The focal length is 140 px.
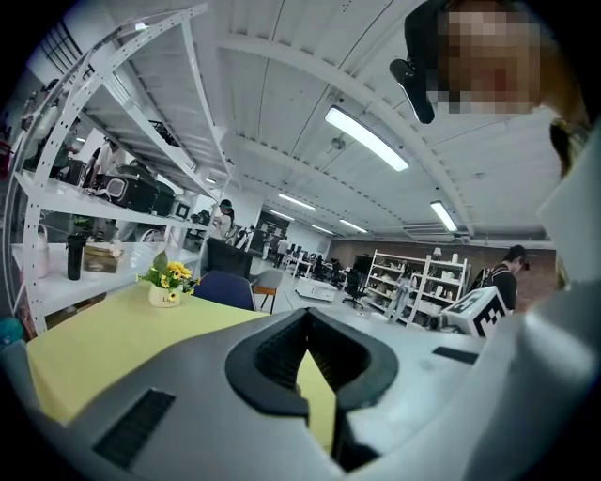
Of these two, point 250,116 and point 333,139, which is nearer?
point 333,139

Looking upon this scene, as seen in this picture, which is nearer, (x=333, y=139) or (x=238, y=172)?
(x=333, y=139)

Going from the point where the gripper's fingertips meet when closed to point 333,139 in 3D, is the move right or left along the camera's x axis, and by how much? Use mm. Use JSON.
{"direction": "right", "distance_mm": 381}

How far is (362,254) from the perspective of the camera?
4871 mm

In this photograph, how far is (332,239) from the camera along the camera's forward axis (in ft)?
18.970

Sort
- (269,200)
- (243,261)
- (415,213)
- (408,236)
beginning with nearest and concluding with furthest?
(243,261), (415,213), (408,236), (269,200)

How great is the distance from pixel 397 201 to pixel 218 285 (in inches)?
143.24

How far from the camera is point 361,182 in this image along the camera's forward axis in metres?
2.827

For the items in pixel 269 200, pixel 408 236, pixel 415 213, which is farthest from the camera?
pixel 269 200

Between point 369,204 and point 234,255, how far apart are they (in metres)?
3.427

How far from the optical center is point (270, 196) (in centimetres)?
494.1

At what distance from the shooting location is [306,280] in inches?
140.70

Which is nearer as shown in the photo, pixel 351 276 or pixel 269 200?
pixel 351 276

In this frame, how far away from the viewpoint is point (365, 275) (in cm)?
452.4

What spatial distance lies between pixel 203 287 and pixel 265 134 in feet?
8.872

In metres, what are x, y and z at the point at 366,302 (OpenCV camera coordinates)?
(2.145, 2.078, 4.285)

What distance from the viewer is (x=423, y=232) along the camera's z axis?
10.653 ft

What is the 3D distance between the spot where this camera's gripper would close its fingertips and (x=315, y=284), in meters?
3.594

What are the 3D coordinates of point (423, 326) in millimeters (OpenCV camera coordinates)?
(2956, 2111, 2500)

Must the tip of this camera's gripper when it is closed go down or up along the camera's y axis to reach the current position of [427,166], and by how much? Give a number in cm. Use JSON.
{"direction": "up", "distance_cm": 104.9}

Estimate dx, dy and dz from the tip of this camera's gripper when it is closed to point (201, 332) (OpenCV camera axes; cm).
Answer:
(-34.3, 25.4, 25.5)

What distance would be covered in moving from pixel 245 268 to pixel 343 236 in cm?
494.4

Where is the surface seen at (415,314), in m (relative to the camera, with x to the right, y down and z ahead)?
(2.895, 1.909, 2.822)

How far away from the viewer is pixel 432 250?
313.3 centimetres

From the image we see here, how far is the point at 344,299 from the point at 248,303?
3.772 metres

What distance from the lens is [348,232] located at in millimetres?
5108

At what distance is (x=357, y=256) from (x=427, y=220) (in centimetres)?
263.1
